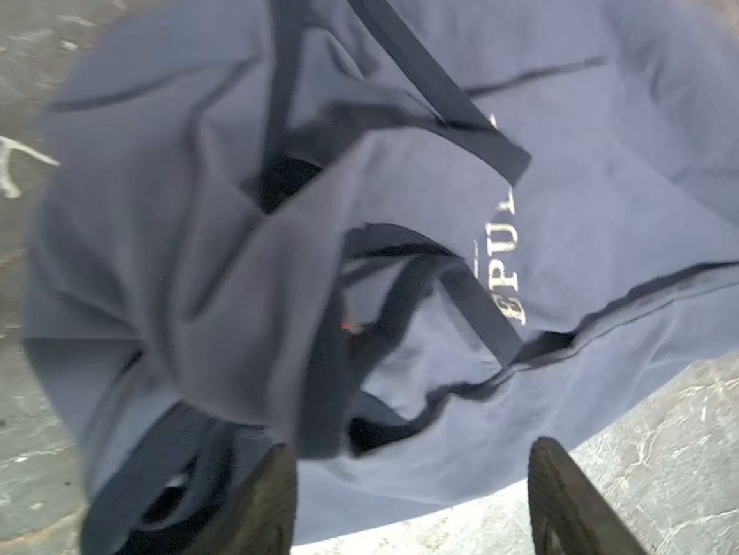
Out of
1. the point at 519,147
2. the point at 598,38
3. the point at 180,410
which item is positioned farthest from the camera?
the point at 598,38

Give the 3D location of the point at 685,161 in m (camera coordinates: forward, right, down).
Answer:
(0.248, 0.201, -0.069)

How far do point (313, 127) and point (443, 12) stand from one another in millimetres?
103

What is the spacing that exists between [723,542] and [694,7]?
319 mm

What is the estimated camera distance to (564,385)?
0.226 meters

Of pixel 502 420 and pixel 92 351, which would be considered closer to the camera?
pixel 92 351

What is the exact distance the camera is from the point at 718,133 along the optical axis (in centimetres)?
25.0

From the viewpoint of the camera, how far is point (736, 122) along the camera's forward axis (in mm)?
254

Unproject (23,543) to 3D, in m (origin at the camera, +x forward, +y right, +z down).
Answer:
(0.200, -0.137, 0.099)

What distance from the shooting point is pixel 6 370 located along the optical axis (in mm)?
198

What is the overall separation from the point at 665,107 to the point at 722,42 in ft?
0.231

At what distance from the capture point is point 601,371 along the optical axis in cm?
23.5

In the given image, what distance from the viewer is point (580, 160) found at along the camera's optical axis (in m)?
0.235

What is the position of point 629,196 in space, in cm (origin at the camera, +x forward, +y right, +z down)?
(24.1, 15.7, -4.6)

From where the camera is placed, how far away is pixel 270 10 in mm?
199

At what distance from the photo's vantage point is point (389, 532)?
22.2cm

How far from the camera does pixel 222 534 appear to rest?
0.070 m

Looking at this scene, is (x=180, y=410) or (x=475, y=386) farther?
(x=475, y=386)

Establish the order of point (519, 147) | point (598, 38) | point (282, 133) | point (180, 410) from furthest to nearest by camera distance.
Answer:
point (598, 38), point (519, 147), point (282, 133), point (180, 410)

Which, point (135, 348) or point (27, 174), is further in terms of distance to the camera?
point (27, 174)

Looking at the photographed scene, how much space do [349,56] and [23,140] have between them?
0.148m

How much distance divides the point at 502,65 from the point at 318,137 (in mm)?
118

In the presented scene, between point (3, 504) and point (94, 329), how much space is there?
8.0 cm
